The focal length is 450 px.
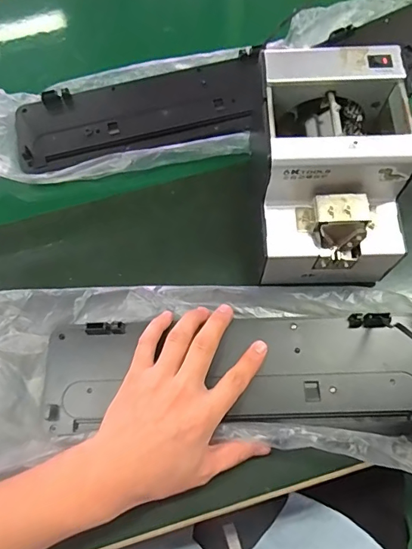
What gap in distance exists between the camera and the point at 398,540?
571 millimetres

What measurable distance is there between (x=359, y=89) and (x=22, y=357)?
408mm

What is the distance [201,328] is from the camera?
1.390 ft

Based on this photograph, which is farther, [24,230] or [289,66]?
[24,230]

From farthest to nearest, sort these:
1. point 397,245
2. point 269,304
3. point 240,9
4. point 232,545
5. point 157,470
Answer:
point 240,9, point 232,545, point 269,304, point 397,245, point 157,470

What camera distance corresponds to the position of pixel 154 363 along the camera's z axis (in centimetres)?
41.0

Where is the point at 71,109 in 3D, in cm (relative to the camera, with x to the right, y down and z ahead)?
(-17.0, -20.8, 55.7)

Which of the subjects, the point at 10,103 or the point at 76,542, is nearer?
the point at 76,542

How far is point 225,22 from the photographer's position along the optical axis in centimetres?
115.5

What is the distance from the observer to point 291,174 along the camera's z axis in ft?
1.239

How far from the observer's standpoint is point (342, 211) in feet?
1.282

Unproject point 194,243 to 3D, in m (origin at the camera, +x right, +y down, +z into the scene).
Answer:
(-0.013, -0.036, 0.510)

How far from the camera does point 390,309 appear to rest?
1.458ft

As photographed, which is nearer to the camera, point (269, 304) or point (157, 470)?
point (157, 470)

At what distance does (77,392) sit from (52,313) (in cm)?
8.2

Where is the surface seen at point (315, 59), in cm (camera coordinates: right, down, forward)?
(9.7, -19.2, 39.6)

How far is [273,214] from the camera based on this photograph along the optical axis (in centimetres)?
41.8

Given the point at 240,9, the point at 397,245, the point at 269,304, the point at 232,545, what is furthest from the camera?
the point at 240,9

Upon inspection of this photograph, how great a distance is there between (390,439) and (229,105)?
0.400 meters

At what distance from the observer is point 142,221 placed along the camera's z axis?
1.676ft

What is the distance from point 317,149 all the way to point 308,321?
168mm

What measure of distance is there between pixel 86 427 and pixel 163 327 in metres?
0.114

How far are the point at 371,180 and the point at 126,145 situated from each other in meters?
0.279
